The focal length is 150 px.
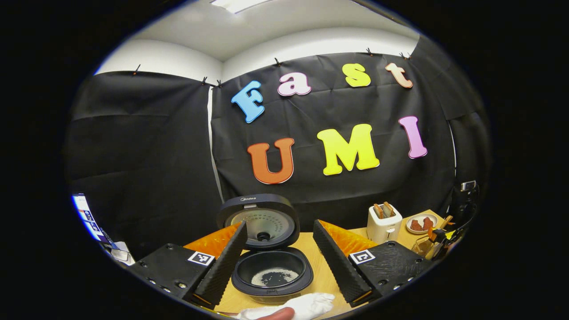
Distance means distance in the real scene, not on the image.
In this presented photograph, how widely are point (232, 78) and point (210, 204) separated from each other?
1250 millimetres

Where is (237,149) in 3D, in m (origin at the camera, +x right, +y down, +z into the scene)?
(-0.312, -0.091, 0.933)

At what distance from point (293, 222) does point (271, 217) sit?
0.057 metres

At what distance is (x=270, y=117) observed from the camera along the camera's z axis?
0.893 m

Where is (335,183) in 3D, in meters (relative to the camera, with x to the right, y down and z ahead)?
(0.281, 0.136, 0.712)

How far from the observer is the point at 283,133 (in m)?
0.851

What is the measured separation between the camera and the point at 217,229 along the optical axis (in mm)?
845

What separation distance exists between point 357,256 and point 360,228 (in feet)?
2.179

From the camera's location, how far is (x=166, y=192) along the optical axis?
2.000 feet

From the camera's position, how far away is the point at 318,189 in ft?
2.399

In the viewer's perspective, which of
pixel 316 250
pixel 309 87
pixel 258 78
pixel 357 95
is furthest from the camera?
pixel 258 78

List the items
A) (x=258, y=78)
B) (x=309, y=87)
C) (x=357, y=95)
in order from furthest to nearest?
(x=258, y=78)
(x=309, y=87)
(x=357, y=95)

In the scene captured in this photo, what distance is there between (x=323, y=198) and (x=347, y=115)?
548 millimetres

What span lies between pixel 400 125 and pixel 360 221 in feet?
2.247

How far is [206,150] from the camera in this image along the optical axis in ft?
2.995

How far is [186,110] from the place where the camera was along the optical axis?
30.46 inches

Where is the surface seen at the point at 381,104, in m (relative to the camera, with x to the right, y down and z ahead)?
(0.596, -0.392, 0.646)

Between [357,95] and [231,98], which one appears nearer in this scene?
[357,95]

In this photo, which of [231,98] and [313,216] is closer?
[313,216]

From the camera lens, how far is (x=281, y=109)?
87.2 cm

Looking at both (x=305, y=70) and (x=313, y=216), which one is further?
(x=305, y=70)

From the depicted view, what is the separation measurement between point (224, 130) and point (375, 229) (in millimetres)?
1094

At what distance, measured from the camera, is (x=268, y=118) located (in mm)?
896
